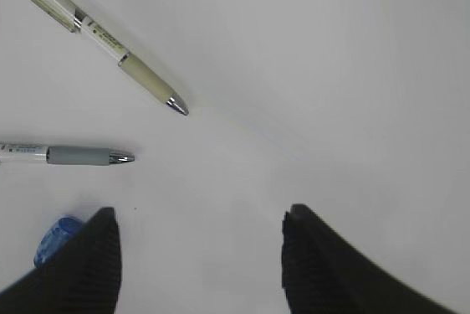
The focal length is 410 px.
Centering the tool tip on the beige pen seen at column 103, row 38 calls for a sideways translation of 58 mm left.
Counting only the direction the gripper points, the beige pen seen at column 103, row 38 is ahead of the jaw tips by 162 mm.
In gripper coordinates, the vertical delta from the gripper's pointing axis to the beige pen seen at column 103, row 38 is 20 mm up.
